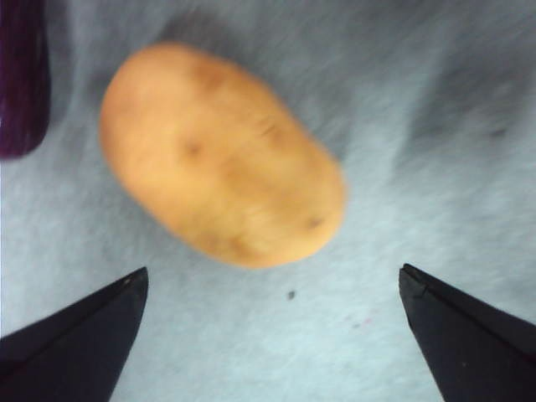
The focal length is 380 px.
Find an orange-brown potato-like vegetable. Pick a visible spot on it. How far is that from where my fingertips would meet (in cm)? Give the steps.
Where the fingertips would meet: at (274, 278), depth ~ 13.3 cm
Orange-brown potato-like vegetable: at (222, 154), depth ~ 12.2 cm
Forward = object depth - fingertip depth = 12.2 - 13.3 = -1.1 cm
Right of the fingertips ~ -1.7 cm
Down from the fingertips ~ -4.2 cm
Distance = sqrt(forward**2 + right**2 + down**2) = sqrt((-1.1)**2 + (-1.7)**2 + (-4.2)**2) = 4.7 cm
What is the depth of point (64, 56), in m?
0.157
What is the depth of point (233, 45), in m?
0.159
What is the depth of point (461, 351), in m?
0.098
